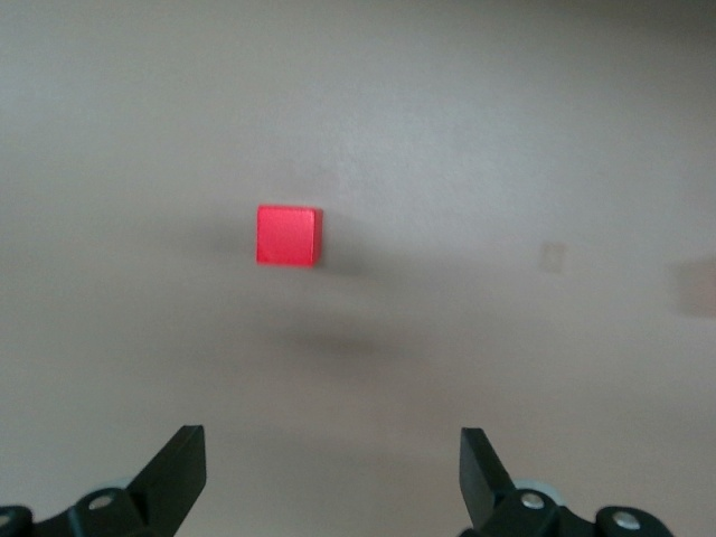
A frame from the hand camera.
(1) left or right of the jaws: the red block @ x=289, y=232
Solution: Left!
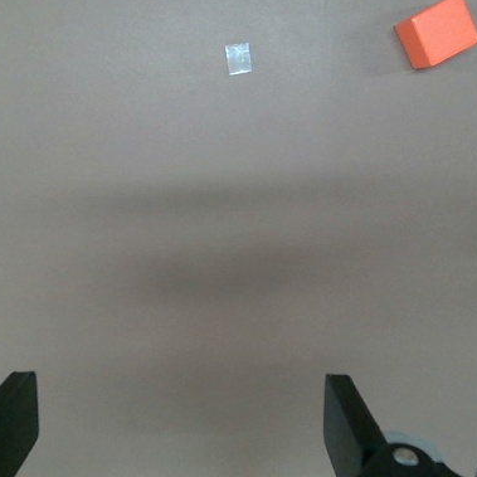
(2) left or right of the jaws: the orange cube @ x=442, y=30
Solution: Right!
